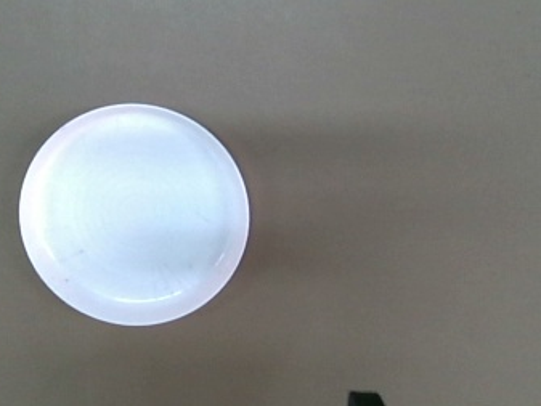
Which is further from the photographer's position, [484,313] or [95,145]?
[484,313]

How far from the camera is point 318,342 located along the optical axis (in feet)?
1.817

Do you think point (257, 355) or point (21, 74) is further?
point (257, 355)

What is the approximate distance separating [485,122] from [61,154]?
1.131ft

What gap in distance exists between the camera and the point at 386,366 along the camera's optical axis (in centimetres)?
56.6

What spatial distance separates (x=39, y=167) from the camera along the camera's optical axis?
1.567 ft

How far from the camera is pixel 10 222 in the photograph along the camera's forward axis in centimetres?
50.0

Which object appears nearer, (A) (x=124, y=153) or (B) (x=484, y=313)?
(A) (x=124, y=153)

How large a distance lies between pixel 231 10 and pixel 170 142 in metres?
0.114

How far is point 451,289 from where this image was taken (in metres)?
0.554

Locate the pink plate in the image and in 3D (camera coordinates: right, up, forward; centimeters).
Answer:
[135, 214], at (-11.2, -0.9, 50.7)

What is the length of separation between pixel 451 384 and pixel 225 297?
219 millimetres

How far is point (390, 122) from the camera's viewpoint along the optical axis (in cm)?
51.3

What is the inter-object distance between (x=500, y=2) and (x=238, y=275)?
0.994ft

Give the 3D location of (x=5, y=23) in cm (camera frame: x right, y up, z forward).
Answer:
(-20.6, 14.0, 46.1)

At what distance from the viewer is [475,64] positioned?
20.02 inches

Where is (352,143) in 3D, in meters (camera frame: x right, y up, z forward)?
(0.065, 0.049, 0.514)

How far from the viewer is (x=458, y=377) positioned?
57.5cm
